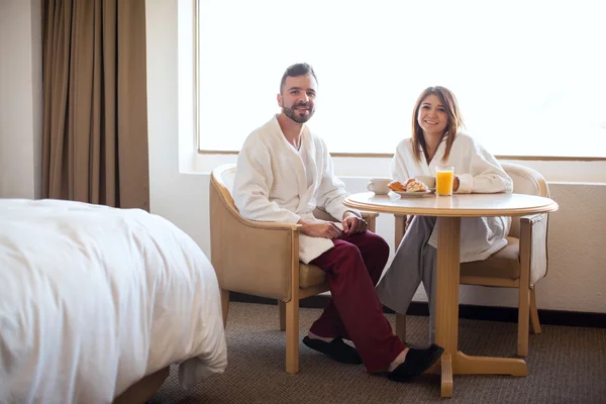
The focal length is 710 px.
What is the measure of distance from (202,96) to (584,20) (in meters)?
2.21

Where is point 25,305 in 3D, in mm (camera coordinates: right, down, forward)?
(-635, 237, 1636)

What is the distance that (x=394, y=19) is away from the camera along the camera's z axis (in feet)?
13.3

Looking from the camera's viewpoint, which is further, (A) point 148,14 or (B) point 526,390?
(A) point 148,14

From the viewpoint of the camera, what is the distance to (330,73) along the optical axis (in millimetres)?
4188

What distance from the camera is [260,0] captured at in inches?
167

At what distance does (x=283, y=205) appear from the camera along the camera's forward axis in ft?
10.4

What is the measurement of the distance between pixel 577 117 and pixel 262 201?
1.86m

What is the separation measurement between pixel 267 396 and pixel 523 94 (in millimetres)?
2217

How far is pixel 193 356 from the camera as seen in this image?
2.31 m

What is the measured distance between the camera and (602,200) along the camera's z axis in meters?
3.60

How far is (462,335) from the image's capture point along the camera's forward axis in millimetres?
3518

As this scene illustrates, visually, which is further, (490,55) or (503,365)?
(490,55)

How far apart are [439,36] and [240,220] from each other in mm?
1733

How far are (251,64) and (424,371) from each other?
7.52 feet

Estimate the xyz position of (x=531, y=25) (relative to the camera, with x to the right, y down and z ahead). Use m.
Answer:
(1.22, -0.94, 3.82)

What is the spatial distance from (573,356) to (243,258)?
1518 millimetres

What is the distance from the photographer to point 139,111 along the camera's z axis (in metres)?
4.20

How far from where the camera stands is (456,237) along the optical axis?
278 cm

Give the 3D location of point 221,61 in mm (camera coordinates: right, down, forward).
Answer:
(-493, -855, 4332)

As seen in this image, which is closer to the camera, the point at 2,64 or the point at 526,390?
the point at 526,390
